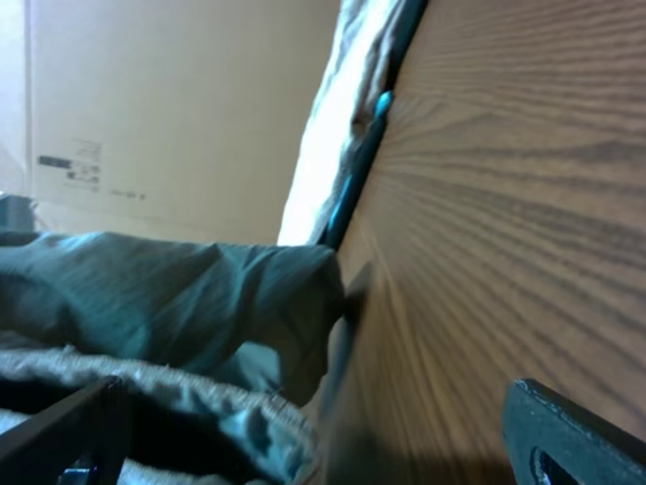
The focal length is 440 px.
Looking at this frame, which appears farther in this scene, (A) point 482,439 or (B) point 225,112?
(B) point 225,112

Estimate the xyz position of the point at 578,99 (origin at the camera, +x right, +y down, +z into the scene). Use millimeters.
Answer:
(98, -55, 168)

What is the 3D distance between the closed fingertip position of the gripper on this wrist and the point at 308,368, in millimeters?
253

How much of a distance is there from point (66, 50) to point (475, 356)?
95.6 cm

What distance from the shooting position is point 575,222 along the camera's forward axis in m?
0.15

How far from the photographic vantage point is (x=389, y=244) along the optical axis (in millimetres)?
327

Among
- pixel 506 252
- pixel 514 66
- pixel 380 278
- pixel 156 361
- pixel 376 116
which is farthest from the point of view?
pixel 376 116

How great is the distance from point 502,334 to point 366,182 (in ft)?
0.99

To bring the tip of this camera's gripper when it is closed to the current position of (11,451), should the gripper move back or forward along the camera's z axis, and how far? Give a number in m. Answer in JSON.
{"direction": "back", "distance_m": 0.035}

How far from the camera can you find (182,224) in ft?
3.32

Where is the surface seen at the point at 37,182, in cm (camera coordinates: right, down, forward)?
(-62.0, -13.0, 93.0)

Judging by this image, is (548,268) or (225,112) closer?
(548,268)

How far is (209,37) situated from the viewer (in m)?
0.86

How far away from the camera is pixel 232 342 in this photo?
11.90 inches

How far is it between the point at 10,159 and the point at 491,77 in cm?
100.7

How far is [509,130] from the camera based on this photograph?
0.21 metres

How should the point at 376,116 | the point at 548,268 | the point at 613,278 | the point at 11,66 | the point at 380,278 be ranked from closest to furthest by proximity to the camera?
the point at 613,278 < the point at 548,268 < the point at 380,278 < the point at 376,116 < the point at 11,66

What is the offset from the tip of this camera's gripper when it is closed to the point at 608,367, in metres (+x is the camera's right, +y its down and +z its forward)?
(0.080, 0.000, 0.026)

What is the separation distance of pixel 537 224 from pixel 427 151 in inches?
5.94

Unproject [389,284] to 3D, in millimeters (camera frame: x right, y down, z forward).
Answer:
(46, 29, 302)

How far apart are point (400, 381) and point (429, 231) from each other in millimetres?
90

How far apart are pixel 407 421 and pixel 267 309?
0.433 ft

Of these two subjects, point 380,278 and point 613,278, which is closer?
point 613,278

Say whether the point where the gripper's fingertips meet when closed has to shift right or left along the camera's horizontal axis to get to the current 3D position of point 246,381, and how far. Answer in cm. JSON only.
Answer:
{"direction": "left", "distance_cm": 5.2}

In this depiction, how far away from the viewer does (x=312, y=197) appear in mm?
560

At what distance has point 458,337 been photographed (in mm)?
198

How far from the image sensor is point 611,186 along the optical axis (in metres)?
0.14
